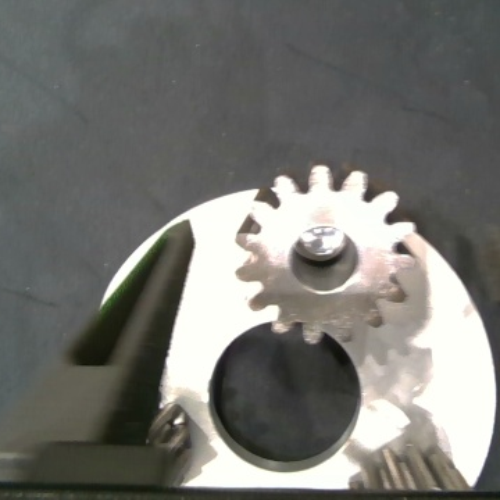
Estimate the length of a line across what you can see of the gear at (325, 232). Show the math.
Physical size ≈ 4.0 cm
Opposite edges: (325, 167), (325, 328)
Size in the image = 328 - 167 = 161 px
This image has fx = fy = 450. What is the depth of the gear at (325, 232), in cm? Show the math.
Distance from the camera = focal length · physical size / size in the image = 450 · 4.0 / 161 = 11.2 cm
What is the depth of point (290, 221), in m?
0.110
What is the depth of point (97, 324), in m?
0.086
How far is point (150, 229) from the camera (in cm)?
15.6
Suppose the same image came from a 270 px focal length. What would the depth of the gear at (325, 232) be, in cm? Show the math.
Distance from the camera = focal length · physical size / size in the image = 270 · 4.0 / 161 = 6.7 cm
